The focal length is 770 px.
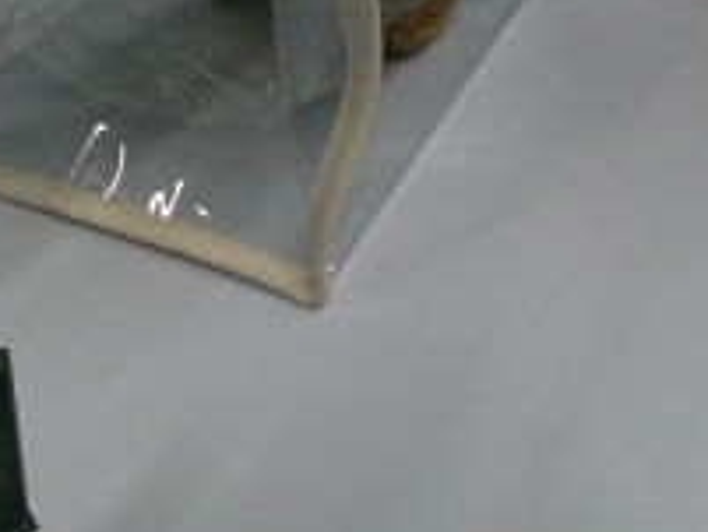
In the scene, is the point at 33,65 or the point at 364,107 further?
the point at 33,65

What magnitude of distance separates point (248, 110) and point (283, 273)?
0.308 feet

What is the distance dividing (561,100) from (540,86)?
12 mm

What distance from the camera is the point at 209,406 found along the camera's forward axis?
22.3cm

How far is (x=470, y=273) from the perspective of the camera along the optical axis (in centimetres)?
26.2

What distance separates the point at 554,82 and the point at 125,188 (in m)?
0.18

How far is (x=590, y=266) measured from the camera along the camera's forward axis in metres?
0.27

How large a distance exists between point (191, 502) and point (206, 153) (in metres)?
0.15

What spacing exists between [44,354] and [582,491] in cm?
16.6

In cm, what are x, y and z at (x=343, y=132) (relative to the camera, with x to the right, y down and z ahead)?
(-0.3, -3.9, 22.7)

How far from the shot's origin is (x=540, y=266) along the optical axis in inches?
10.42

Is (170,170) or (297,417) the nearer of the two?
(297,417)

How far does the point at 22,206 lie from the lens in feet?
0.93

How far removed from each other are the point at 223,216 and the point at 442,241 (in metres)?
0.08

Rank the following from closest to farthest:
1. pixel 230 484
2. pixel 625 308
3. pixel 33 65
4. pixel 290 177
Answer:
pixel 230 484, pixel 625 308, pixel 290 177, pixel 33 65

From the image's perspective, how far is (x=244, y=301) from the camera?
9.93 inches

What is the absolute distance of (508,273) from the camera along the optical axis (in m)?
0.26

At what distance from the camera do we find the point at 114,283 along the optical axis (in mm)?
256

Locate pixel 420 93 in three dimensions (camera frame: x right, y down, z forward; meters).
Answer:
(0.028, -0.072, 0.330)

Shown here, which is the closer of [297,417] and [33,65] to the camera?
[297,417]

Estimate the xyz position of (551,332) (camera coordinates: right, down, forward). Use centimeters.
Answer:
(6.2, 2.1, 24.5)

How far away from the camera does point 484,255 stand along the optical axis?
0.879 feet

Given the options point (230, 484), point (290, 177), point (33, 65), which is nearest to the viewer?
point (230, 484)
